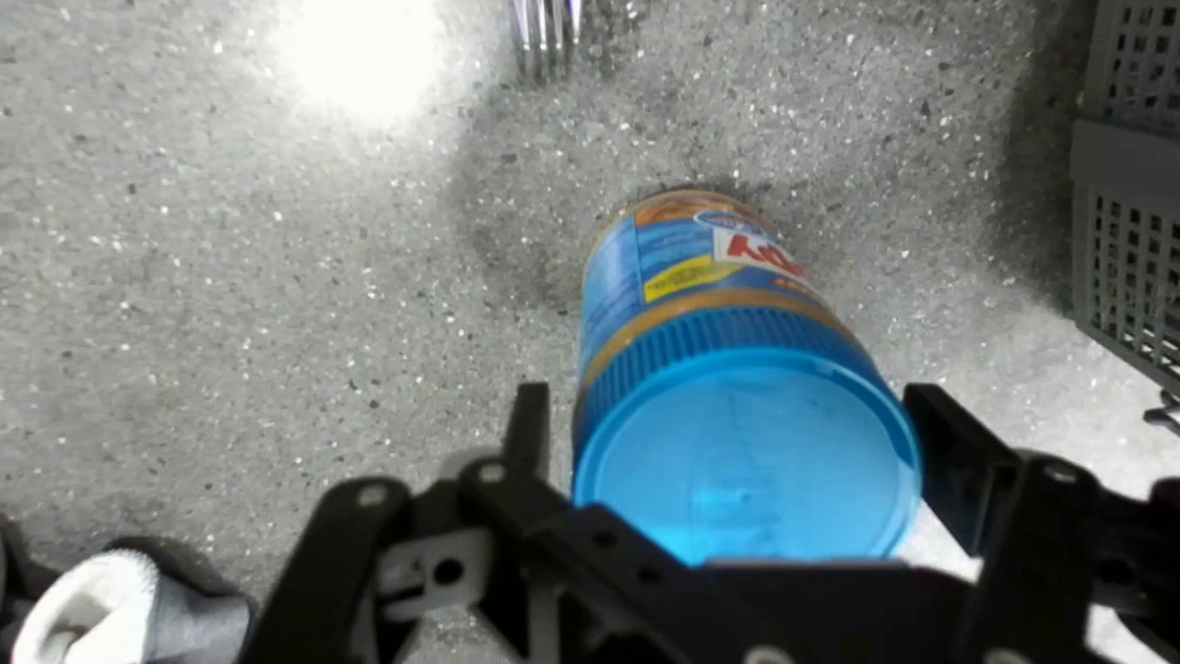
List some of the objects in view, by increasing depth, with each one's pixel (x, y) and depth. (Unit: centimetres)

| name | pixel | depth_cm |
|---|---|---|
| gray plastic basket | [1126, 154] | 19.5 |
| white cloth | [100, 610] | 29.9 |

